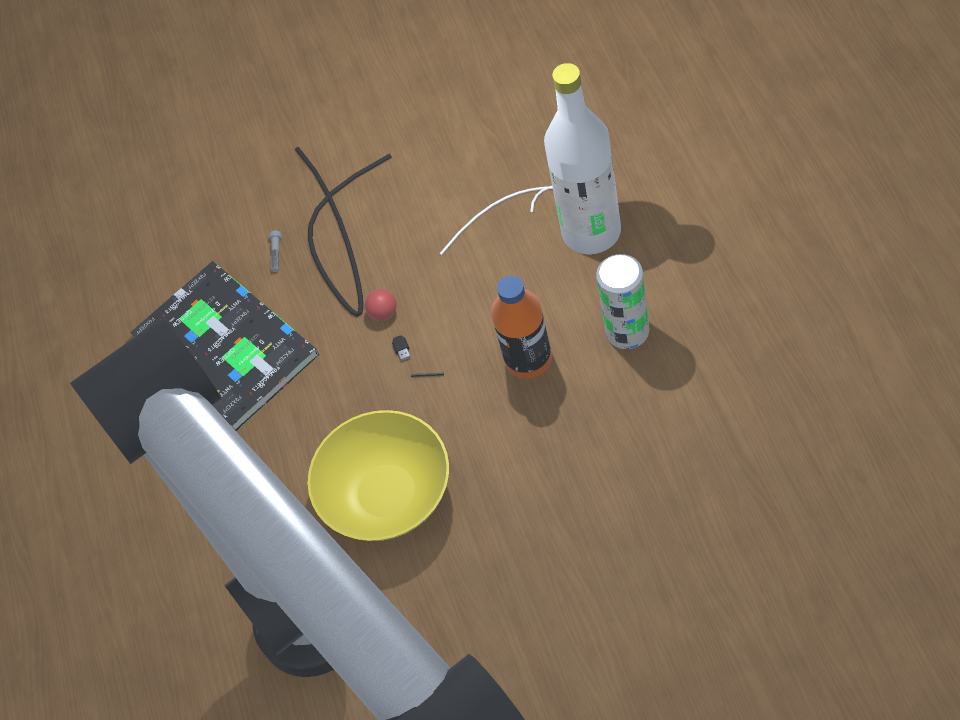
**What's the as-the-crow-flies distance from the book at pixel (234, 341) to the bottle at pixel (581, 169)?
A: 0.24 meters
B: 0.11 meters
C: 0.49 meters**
C

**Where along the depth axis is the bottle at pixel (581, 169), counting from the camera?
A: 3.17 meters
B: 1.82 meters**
B

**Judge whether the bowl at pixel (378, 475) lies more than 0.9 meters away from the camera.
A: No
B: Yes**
B

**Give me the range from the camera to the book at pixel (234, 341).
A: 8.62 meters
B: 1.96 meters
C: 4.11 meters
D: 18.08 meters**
B

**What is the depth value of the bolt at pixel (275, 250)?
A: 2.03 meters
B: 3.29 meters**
A

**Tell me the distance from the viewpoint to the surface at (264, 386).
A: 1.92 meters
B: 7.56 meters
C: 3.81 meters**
A

